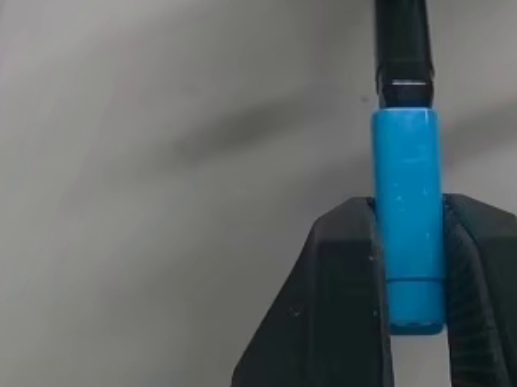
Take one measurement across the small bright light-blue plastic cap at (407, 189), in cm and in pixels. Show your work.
Actual size ≈ 3.2 cm
Edges: (405, 107), (413, 333)
Size in the image = √((413 − 405)² + (333 − 107)²) = 226 px
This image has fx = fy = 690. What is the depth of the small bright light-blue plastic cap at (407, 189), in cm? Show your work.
Depth = focal length × actual size ÷ size in the image = 690 × 3.2 ÷ 226 = 9.8 cm
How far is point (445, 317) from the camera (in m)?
0.090
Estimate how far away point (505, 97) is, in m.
0.186
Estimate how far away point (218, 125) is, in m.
0.223
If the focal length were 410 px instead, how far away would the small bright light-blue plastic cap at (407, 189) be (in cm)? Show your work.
Depth = focal length × actual size ÷ size in the image = 410 × 3.2 ÷ 226 = 5.8 cm
